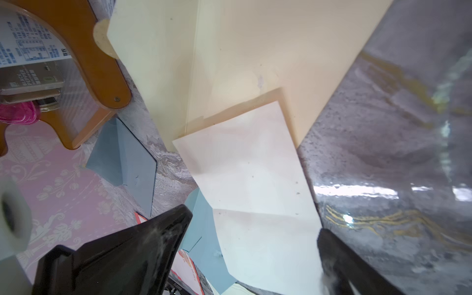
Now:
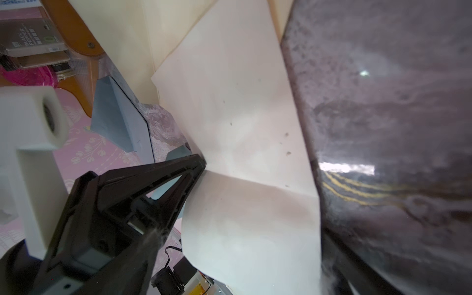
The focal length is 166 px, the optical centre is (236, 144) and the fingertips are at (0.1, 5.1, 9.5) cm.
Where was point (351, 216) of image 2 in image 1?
[344, 236]
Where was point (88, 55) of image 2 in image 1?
[111, 107]
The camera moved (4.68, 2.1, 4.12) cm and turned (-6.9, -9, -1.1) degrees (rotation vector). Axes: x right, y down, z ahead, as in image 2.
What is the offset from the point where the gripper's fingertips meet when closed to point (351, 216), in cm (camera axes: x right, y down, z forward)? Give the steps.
Same point in image 1: (344, 236)
Lens distortion: small, but non-square pixels can throw off triangulation
Depth by eye ≈ 7.8 cm
Right of the camera ≈ 5.4 cm
Down from the camera ≈ 3.2 cm
From the fingertips = (right, down, depth) - fingertips = (5.4, 3.2, 7.8) - (0.1, 5.1, 9.5) = (5.3, -1.9, -1.7) cm
If I closed now, would that point be between the fingertips? no
